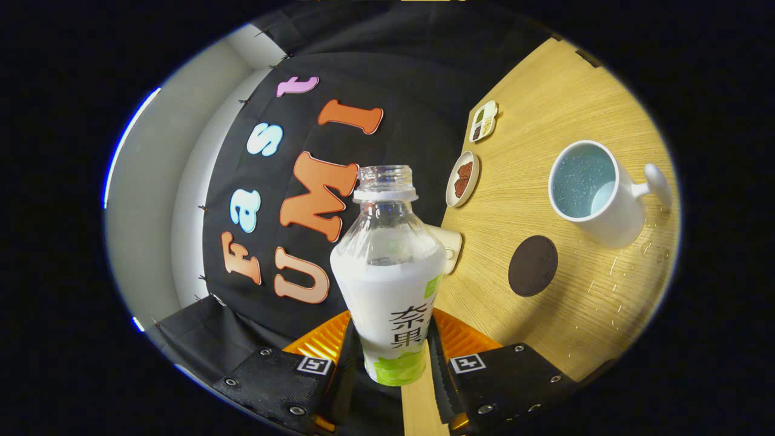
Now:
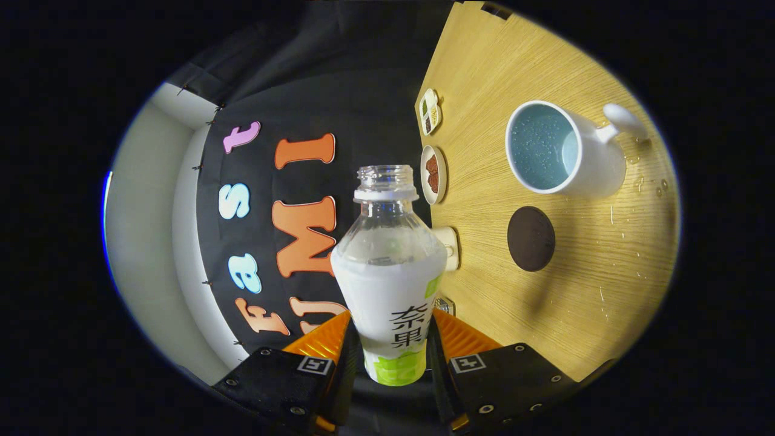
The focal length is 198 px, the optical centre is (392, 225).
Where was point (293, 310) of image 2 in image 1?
[275, 260]
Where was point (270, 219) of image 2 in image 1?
[292, 166]
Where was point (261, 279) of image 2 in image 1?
[257, 219]
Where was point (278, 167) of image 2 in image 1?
[320, 122]
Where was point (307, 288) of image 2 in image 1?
[299, 243]
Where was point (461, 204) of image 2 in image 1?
[478, 215]
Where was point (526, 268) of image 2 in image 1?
[517, 291]
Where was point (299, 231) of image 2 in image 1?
[314, 186]
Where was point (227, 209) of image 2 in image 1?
[254, 145]
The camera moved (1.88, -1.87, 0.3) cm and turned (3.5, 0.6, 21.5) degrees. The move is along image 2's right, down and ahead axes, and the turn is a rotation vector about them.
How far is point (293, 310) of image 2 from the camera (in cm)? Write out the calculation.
Match in image 1: (275, 260)
Lens distortion: too large to triangulate
Estimated depth ~ 74.9 cm
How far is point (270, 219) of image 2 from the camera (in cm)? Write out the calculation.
Match in image 1: (292, 166)
Lens distortion: too large to triangulate
Estimated depth ~ 73.6 cm
